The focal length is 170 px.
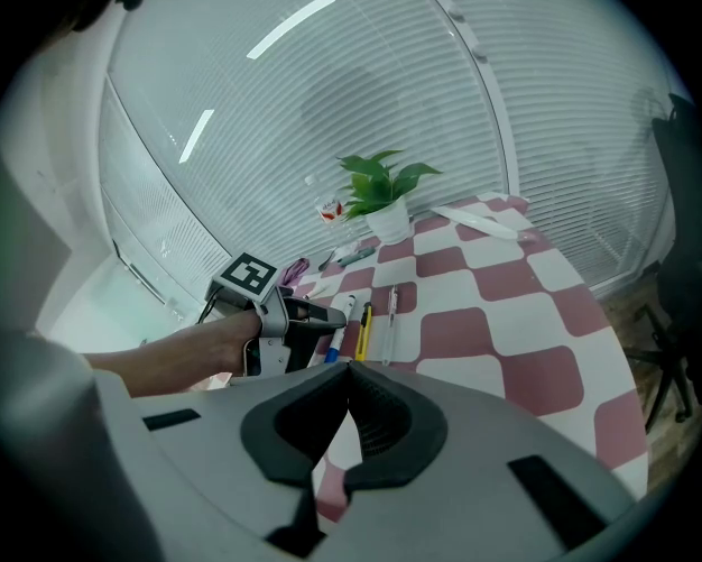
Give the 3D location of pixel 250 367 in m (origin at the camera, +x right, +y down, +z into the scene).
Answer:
(-0.107, 0.093, 0.155)

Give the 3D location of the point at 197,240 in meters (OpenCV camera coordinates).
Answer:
(-0.804, -0.209, 0.699)

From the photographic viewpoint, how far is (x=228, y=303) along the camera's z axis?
0.19 meters

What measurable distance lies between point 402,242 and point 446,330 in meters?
0.24

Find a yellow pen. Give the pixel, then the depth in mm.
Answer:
(362, 330), 256 mm

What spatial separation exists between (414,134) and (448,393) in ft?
1.63

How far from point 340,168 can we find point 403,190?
0.705 ft

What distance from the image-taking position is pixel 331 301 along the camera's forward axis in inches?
14.32

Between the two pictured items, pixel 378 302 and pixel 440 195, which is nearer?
pixel 378 302

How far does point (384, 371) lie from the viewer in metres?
0.09

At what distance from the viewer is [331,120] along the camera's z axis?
0.33m

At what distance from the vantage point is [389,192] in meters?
0.32

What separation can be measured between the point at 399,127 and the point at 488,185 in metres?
0.29

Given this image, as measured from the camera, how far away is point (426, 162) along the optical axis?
14.22 inches

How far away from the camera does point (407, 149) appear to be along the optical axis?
351mm

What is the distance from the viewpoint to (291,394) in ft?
0.21

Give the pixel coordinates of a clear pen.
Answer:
[391,312]

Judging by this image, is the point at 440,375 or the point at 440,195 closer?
the point at 440,375

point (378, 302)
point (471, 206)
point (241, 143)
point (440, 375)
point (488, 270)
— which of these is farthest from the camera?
point (241, 143)
